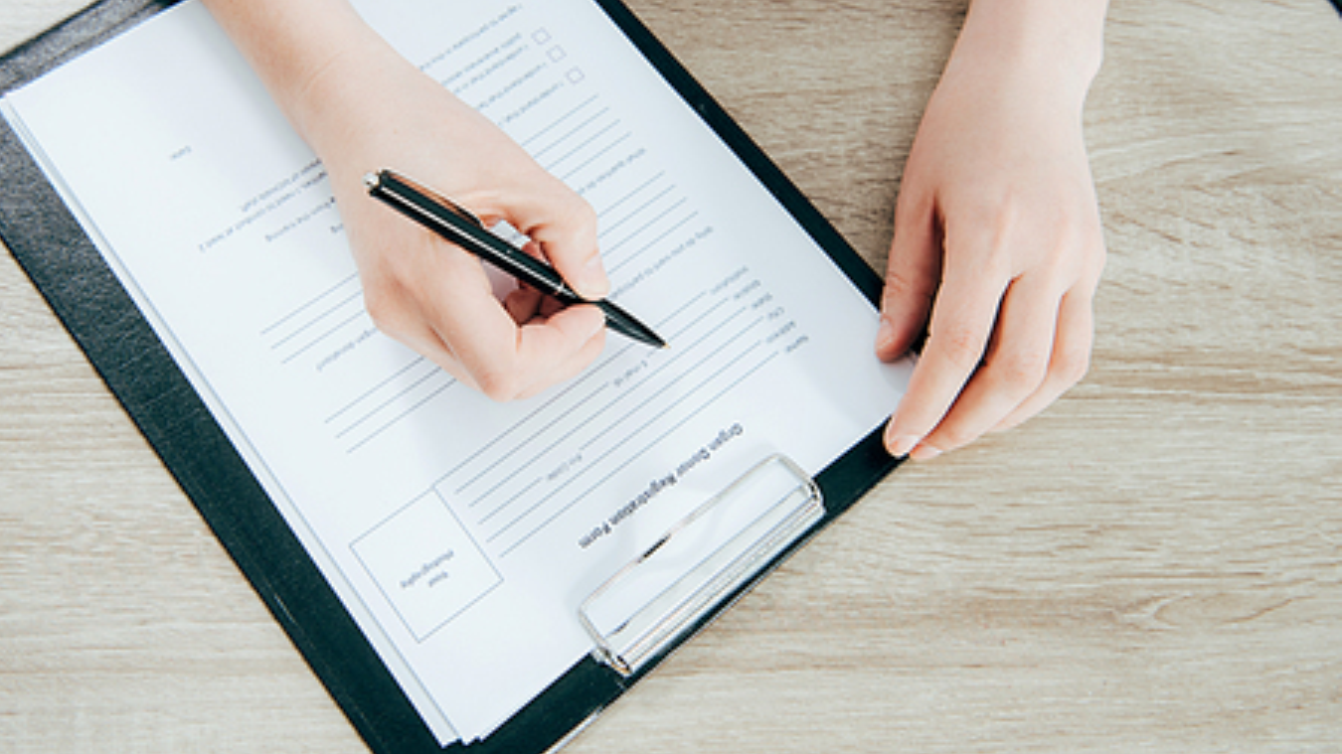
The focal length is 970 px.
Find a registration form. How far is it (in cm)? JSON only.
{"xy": [386, 415], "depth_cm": 37.0}
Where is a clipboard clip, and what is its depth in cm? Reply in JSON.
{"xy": [699, 564], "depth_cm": 35.6}
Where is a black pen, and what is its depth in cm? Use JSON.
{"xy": [493, 248], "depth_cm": 34.0}
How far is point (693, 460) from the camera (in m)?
0.37
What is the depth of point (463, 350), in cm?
35.3
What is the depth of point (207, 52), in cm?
41.2
